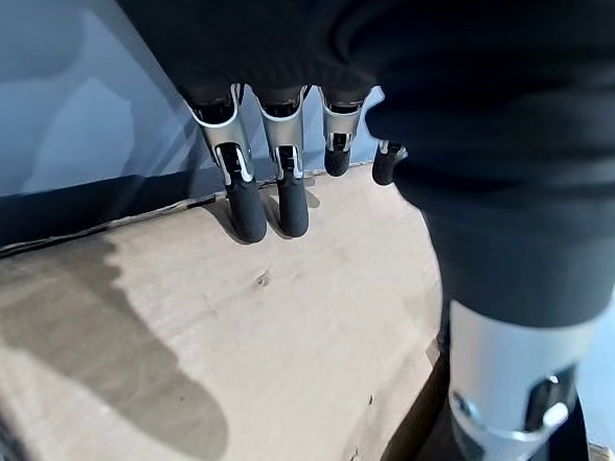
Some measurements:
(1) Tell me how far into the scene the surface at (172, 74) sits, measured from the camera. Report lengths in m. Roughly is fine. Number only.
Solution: 0.09
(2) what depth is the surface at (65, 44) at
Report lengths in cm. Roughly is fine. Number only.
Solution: 11
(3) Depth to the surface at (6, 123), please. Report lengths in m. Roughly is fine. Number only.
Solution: 0.11
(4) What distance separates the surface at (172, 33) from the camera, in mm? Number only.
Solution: 75
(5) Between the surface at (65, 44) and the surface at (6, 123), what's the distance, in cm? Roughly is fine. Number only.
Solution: 3
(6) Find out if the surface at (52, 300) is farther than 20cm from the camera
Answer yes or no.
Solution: no
